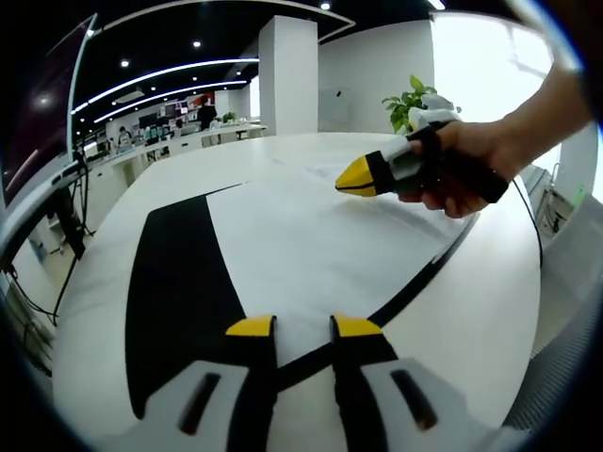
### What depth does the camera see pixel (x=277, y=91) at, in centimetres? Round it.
It's 227 cm away.

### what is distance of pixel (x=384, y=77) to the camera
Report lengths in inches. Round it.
Depth: 82 in.

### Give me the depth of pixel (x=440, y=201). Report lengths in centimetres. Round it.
The camera is 19 cm from pixel (x=440, y=201).

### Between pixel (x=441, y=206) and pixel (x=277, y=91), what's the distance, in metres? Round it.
I'd say 2.82 m.

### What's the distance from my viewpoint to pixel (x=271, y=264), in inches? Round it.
Its depth is about 7 in.

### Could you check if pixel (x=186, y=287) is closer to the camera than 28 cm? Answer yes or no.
yes

